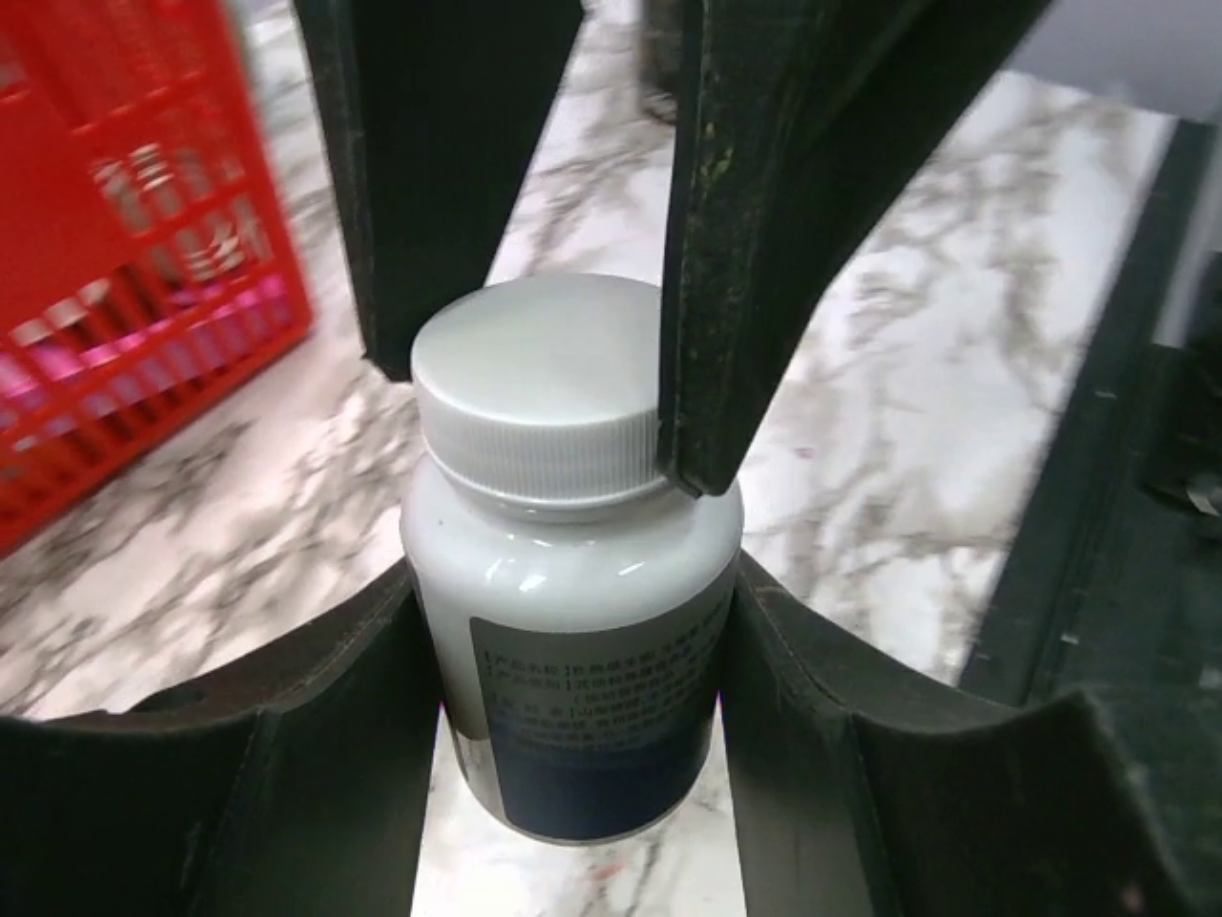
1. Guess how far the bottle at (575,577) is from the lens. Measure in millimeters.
90 millimeters
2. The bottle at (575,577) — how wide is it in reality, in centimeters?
4.5 centimeters
